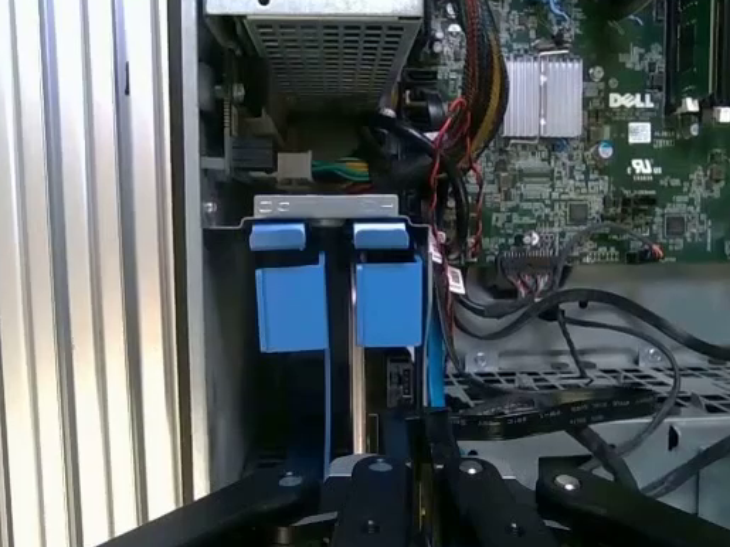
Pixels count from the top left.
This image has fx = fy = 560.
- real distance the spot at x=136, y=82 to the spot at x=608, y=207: 27.7cm
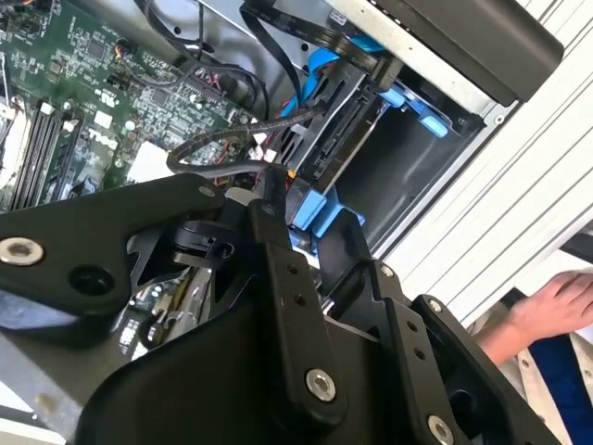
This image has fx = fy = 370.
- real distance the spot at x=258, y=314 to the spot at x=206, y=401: 2.5cm
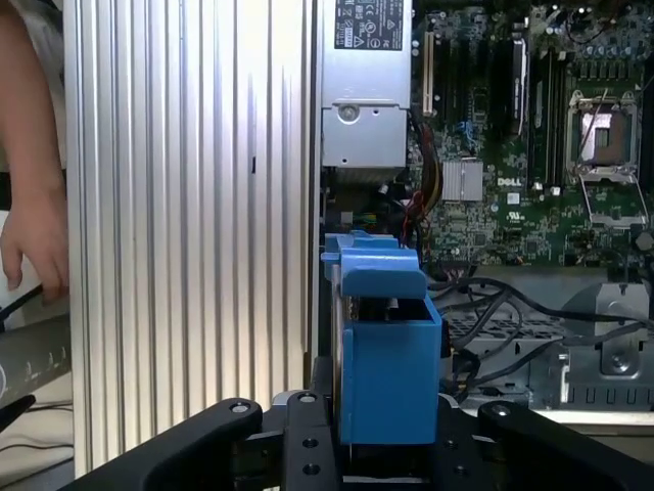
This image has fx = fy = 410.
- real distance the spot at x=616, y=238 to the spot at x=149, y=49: 56.9cm
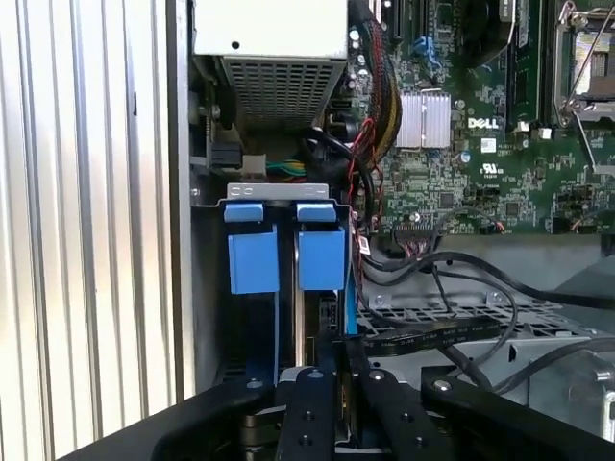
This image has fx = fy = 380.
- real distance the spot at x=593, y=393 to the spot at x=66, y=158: 38.3cm
